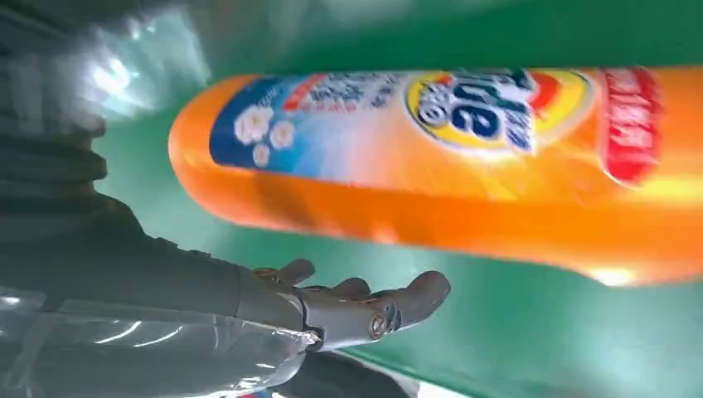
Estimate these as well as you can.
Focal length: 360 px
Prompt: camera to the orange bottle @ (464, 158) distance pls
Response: about 12.6cm

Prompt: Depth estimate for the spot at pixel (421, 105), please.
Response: about 13.6cm

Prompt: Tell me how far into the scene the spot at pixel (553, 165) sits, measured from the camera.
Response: about 11.4cm

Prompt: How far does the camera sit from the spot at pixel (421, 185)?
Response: about 13.2cm

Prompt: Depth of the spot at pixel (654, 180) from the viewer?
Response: about 10.4cm

